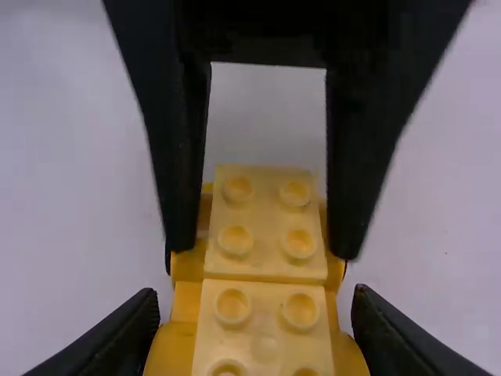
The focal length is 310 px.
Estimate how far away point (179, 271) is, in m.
0.095
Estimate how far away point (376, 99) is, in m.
0.070
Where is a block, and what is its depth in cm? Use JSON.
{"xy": [260, 328], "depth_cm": 6.9}
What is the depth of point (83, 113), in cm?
17.2
